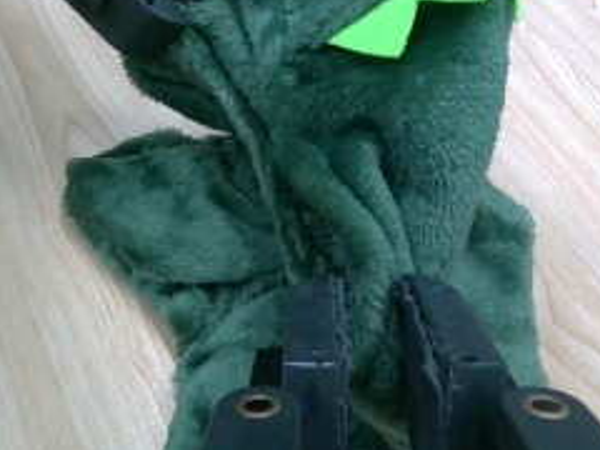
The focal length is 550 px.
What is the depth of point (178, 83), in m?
0.162
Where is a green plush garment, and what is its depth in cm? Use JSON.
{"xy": [338, 188], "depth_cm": 9.9}
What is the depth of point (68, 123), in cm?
22.7
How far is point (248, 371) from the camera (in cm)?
13.4
